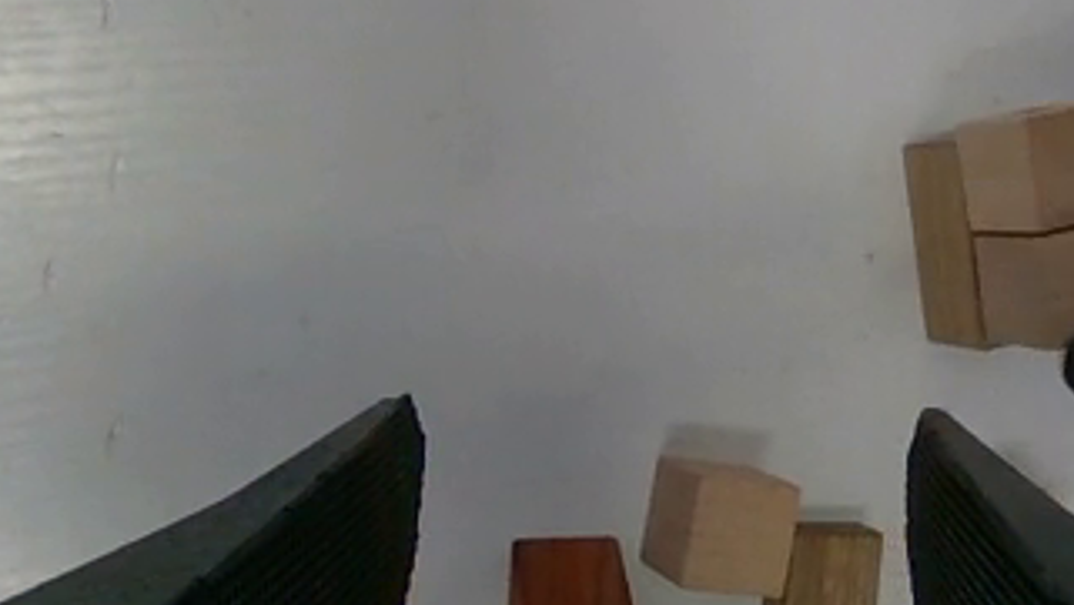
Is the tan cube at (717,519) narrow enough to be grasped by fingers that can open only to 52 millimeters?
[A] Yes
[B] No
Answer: [A]
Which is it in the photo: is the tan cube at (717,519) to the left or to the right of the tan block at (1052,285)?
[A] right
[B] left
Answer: [B]
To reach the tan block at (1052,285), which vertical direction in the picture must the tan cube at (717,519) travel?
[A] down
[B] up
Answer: [B]
